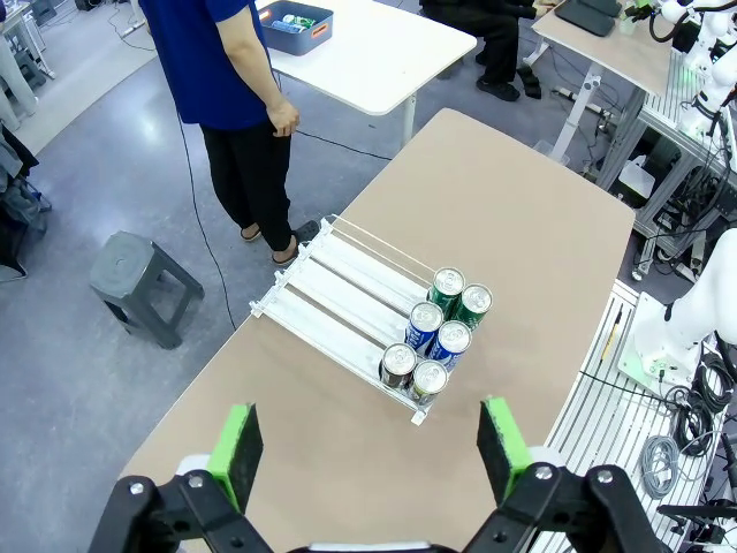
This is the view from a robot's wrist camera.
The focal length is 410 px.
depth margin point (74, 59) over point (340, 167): 0.7 meters
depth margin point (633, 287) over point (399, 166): 0.9 meters
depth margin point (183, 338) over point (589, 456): 0.9 meters
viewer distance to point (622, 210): 0.9 meters
